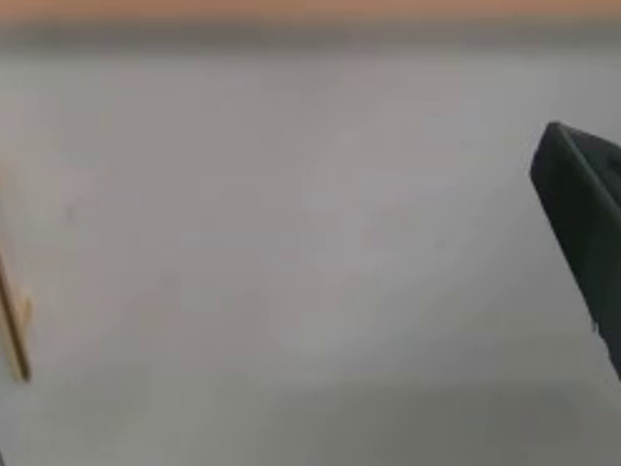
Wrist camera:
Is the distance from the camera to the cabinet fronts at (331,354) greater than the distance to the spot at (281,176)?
Yes
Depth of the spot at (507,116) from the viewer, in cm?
32.2 cm
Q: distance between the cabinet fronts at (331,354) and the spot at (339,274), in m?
0.069 m
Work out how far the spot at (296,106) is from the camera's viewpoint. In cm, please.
30.7 cm
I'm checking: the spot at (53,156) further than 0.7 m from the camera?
No
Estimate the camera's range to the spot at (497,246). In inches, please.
15.1 in
